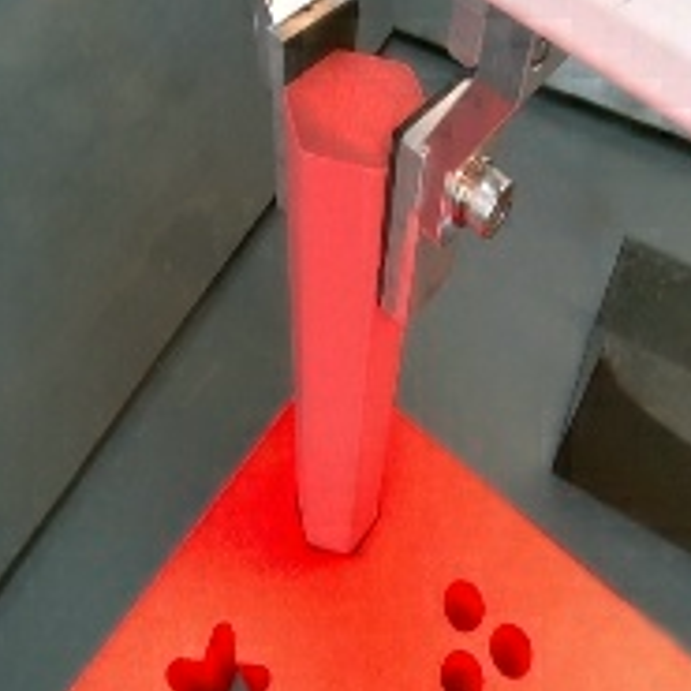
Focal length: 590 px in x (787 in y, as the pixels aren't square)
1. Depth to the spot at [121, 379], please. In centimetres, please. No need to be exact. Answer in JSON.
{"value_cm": 31}
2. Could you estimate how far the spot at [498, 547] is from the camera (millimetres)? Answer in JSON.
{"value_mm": 231}
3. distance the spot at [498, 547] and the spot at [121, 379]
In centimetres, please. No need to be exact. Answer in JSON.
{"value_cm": 20}
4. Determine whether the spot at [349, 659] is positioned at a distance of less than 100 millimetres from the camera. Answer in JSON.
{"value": false}
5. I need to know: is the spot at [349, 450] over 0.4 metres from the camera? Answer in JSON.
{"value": false}
